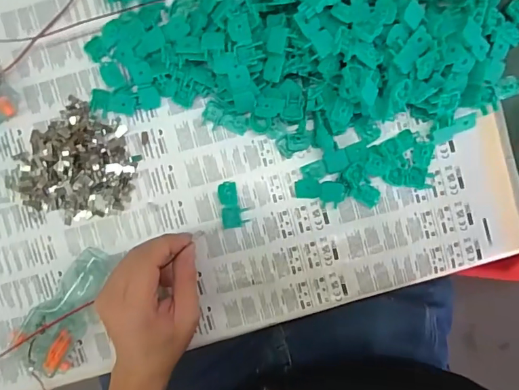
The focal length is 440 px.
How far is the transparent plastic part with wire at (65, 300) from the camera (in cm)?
41.0
